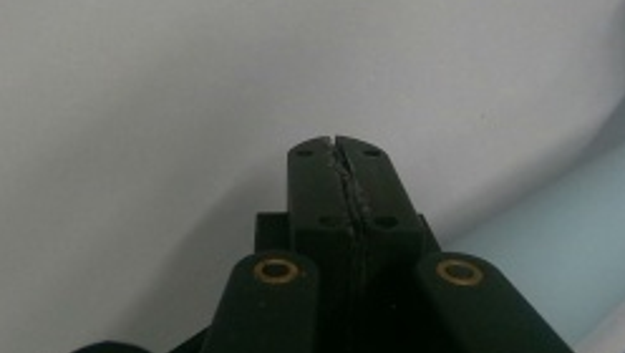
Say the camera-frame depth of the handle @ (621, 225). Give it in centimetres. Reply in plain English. It's roughly 12.1 centimetres from the lens.
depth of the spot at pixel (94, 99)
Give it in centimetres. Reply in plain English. Around 13.3 centimetres.
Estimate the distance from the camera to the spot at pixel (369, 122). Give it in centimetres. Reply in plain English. Maybe 13.2 centimetres.
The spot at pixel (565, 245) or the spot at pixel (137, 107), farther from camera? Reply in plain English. I'd go with the spot at pixel (137, 107).
